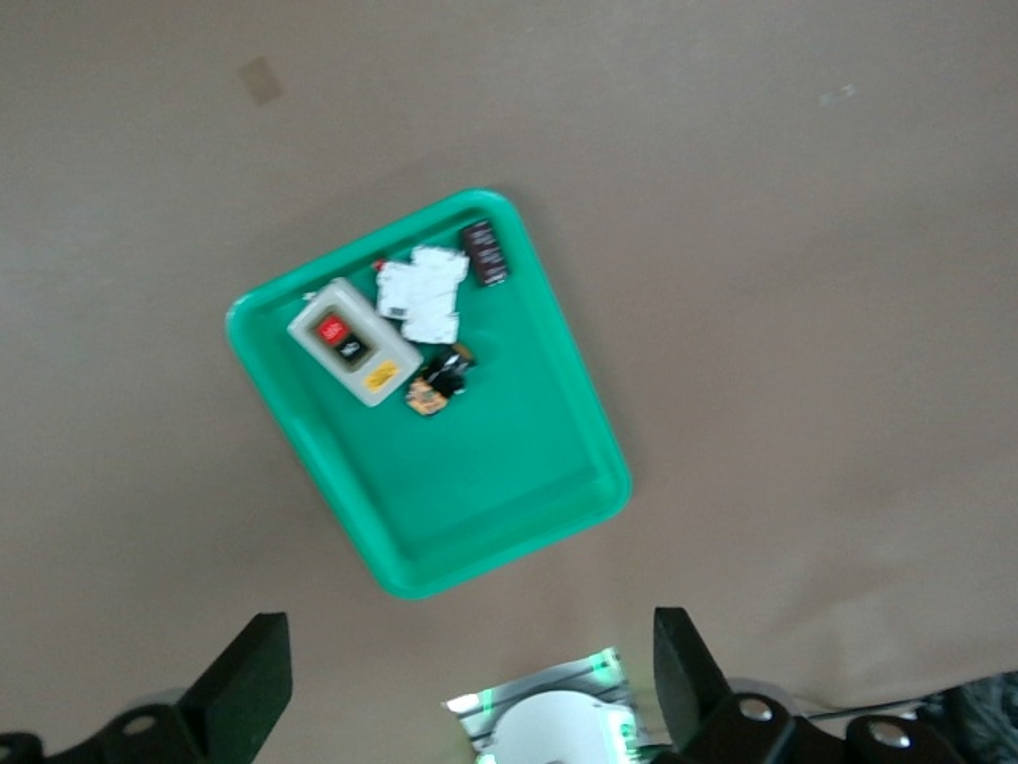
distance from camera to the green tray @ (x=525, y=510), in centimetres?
61.6

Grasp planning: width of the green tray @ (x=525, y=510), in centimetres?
26.7

